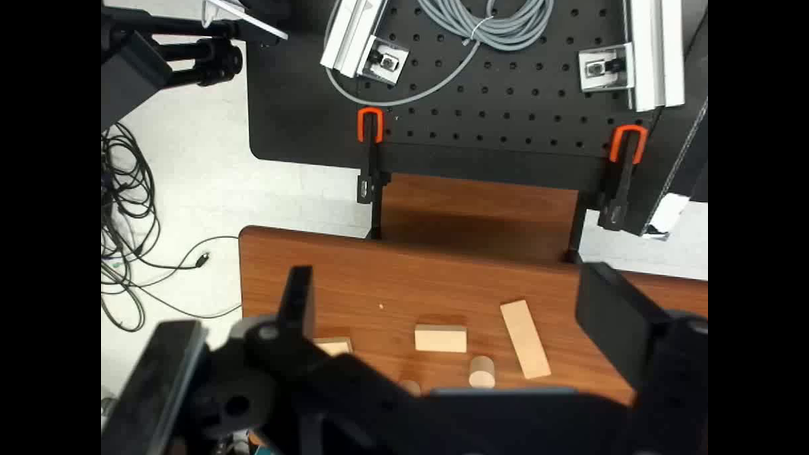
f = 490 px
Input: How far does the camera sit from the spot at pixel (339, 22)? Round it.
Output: 0.50 m
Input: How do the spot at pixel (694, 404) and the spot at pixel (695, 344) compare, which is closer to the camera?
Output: The spot at pixel (694, 404)
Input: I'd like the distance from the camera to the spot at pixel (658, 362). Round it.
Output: 0.10 m
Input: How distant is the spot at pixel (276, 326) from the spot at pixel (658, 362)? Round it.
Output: 0.08 m
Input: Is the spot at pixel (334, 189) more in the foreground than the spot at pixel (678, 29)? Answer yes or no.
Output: No
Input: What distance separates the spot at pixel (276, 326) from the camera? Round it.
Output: 0.11 m
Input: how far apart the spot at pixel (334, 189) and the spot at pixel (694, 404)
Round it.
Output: 1.34 m
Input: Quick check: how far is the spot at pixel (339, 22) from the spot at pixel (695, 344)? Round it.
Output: 0.47 m
